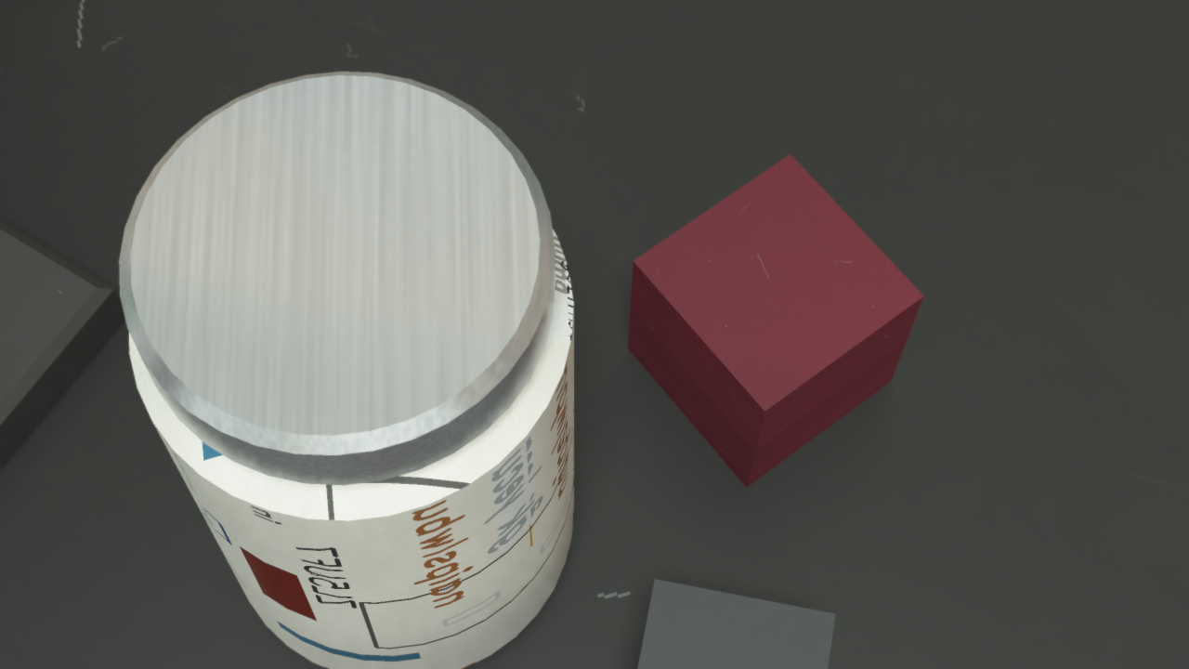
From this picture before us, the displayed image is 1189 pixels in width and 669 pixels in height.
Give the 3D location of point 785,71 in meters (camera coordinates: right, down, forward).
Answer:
(0.042, -0.058, 0.399)

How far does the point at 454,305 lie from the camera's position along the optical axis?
0.247 m

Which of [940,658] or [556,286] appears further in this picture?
[940,658]

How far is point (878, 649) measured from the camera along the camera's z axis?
34.3 cm

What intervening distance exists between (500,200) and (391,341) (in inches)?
1.03

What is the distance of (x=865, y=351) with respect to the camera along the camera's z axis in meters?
0.336

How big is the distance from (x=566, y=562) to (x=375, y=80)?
0.399 feet

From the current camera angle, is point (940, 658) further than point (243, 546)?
Yes

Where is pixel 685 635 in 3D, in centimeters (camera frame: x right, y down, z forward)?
(1.6, 5.2, 31.1)

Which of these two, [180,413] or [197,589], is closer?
[180,413]

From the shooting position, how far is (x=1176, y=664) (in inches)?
13.48

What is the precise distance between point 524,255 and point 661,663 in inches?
3.59

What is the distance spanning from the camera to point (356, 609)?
0.293 metres

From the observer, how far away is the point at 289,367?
243mm

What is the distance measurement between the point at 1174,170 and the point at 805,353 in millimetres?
113

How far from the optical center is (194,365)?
243 mm

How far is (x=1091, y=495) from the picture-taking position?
35.7 cm
